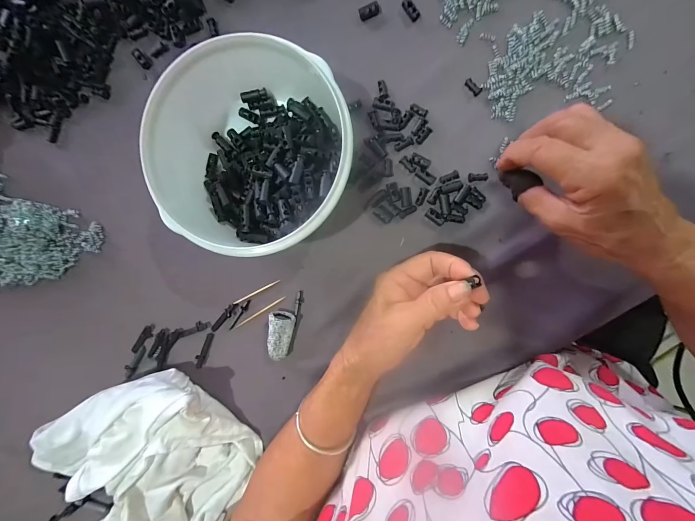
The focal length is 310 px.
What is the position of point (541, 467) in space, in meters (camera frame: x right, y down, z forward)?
(0.112, 0.120, 0.177)

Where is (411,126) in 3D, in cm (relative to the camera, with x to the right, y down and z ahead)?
(6.1, -12.6, 28.7)

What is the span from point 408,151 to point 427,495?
27.2 centimetres

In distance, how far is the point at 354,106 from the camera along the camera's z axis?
0.290m

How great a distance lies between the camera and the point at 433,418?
250mm

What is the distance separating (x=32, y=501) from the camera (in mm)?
349

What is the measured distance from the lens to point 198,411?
288 mm

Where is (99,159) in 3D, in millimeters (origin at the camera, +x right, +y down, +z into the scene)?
(-255, -104, 314)

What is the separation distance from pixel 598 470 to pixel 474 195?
21.2cm

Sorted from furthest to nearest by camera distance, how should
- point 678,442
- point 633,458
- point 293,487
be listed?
point 293,487
point 678,442
point 633,458

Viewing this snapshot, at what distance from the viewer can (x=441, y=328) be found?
0.970 ft

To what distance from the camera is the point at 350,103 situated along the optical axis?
290mm

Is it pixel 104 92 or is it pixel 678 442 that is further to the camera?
pixel 104 92

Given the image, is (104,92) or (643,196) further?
(104,92)

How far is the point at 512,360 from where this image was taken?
282 millimetres

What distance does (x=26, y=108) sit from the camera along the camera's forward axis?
314mm

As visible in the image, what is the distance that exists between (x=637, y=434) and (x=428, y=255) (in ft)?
0.575

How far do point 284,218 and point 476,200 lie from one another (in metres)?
0.175

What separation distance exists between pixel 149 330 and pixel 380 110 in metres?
0.325

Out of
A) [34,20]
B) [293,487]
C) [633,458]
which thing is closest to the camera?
[633,458]

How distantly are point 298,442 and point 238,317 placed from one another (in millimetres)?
131

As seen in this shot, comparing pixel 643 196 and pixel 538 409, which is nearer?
pixel 643 196

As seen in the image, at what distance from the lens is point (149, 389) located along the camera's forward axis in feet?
0.939
